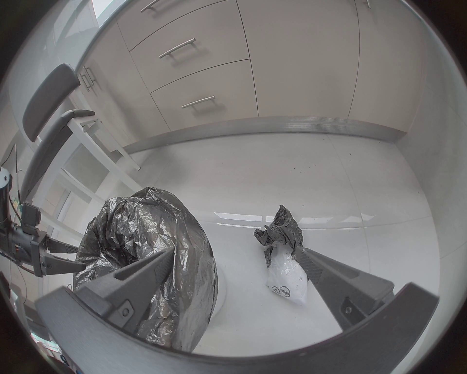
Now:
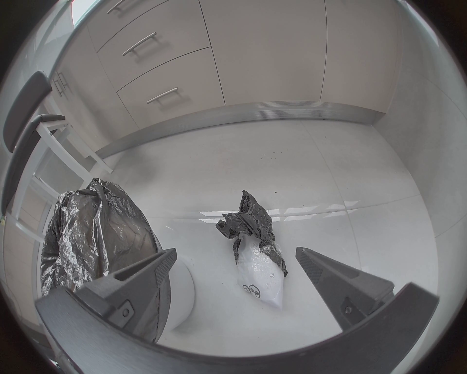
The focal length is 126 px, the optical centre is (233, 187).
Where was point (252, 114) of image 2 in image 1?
[282, 126]
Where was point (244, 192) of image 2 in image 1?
[281, 206]
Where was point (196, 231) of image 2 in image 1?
[230, 236]
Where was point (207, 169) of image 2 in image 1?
[239, 177]
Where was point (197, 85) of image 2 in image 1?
[233, 95]
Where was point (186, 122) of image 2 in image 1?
[217, 128]
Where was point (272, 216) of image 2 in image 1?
[301, 228]
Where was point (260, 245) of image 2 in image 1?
[292, 253]
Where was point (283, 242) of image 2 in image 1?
hidden
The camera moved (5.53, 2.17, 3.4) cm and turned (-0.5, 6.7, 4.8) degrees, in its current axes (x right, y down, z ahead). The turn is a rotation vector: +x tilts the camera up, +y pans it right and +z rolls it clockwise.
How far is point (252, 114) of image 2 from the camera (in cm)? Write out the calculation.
In image 1: (282, 126)
Lens distortion: too large to triangulate
Estimated depth ≈ 51.5 cm
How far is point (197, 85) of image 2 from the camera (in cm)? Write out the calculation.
In image 1: (233, 95)
Lens distortion: too large to triangulate
Estimated depth ≈ 37.4 cm
